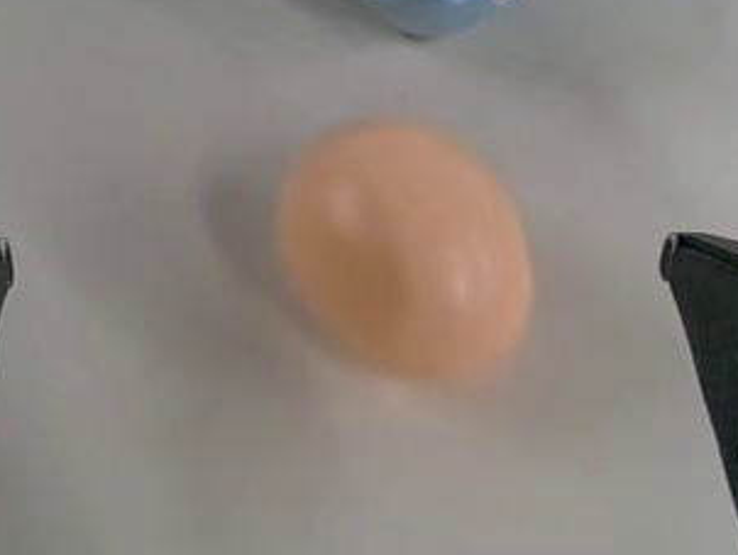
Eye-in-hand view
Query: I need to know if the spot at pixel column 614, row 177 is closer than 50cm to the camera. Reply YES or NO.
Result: YES
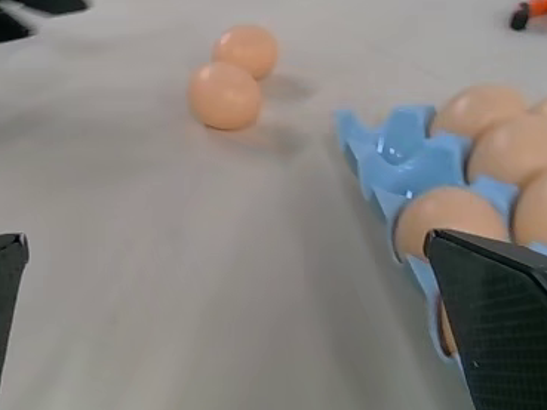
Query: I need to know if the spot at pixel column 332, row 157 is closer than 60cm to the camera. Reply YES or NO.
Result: YES
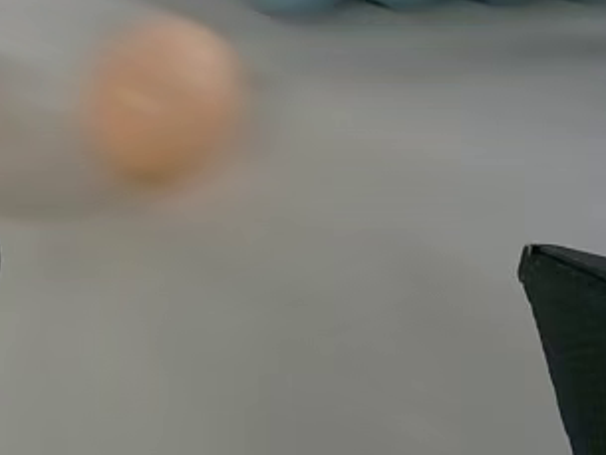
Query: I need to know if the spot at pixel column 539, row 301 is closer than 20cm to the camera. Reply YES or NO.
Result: YES
